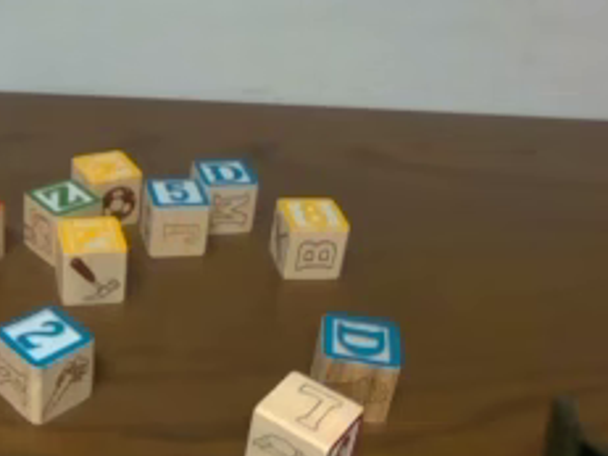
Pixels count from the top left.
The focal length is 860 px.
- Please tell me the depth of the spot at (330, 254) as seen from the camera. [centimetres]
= 44.6
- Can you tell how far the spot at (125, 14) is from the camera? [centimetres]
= 58.3
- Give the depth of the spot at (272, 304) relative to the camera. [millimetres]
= 424
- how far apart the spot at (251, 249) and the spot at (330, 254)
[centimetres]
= 4.4
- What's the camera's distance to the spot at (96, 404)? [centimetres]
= 34.2
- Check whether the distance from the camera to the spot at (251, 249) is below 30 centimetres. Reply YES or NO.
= NO.
